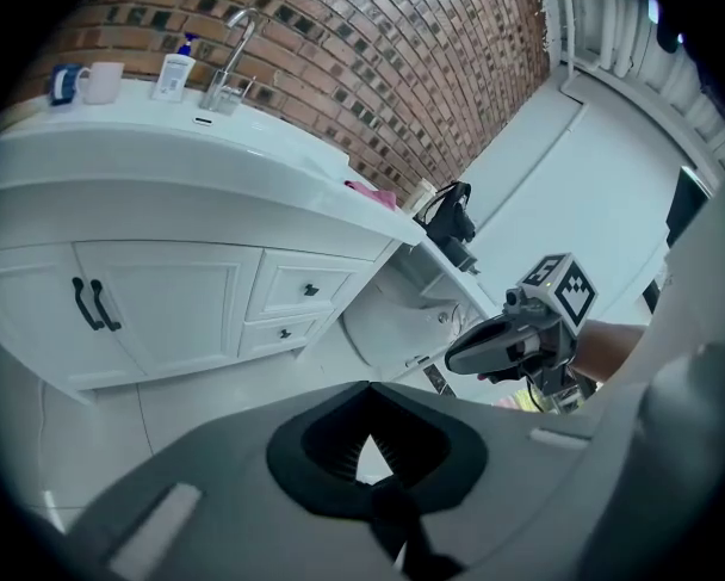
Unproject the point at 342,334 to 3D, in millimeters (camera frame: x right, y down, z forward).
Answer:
(-127, 285, 1135)

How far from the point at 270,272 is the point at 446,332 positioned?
2.484 feet

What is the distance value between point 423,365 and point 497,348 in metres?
0.79

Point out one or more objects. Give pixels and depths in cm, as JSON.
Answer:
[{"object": "drawers", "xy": [313, 289], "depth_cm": 43.0}]

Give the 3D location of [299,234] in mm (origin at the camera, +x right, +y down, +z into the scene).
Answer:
(-110, -99, 301)

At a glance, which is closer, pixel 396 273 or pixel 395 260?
pixel 396 273

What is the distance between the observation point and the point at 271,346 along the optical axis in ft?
1.89

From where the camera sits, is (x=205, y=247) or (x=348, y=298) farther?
(x=348, y=298)

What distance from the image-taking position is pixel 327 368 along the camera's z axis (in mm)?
909

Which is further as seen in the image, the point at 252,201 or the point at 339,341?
the point at 339,341

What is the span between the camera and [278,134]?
1.389 feet

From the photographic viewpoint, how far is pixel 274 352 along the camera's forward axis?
633 millimetres

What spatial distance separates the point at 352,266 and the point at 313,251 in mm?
138

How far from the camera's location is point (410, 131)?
2.257ft

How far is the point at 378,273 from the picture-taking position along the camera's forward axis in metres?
1.02

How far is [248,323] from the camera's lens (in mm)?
409

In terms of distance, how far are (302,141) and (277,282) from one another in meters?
0.52

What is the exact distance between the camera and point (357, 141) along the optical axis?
2.063 ft
